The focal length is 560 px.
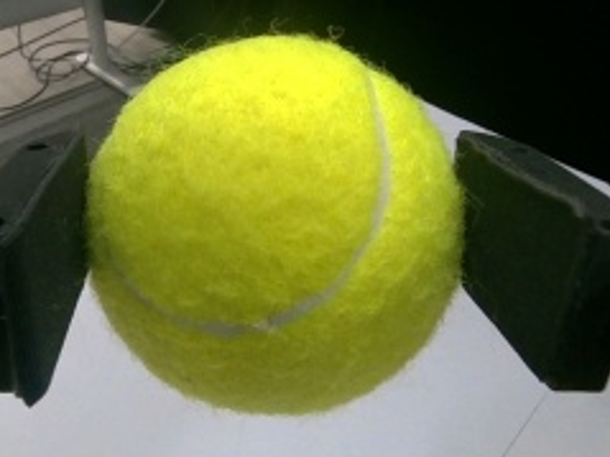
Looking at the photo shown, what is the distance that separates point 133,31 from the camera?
7.249ft

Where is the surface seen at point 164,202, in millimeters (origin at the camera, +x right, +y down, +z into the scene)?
(-18, -3, 69)

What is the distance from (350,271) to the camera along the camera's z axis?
71mm

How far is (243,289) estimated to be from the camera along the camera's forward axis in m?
0.069

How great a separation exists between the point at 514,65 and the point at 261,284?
1271mm

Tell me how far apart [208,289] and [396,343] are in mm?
29

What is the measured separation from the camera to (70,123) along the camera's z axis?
5.683ft

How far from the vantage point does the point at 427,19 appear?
4.434ft

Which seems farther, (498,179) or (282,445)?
(282,445)

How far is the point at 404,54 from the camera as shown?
145.1 cm

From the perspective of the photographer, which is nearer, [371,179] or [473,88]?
[371,179]

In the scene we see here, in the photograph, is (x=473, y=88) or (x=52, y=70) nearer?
(x=473, y=88)

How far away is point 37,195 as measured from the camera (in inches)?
3.02

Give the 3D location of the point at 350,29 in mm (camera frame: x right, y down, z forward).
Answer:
(121, -545, 1529)

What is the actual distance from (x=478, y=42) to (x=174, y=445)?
1.181 metres

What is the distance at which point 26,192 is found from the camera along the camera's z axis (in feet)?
0.252

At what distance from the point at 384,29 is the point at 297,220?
150.2 centimetres

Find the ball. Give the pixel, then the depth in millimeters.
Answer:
[269, 218], 67 millimeters
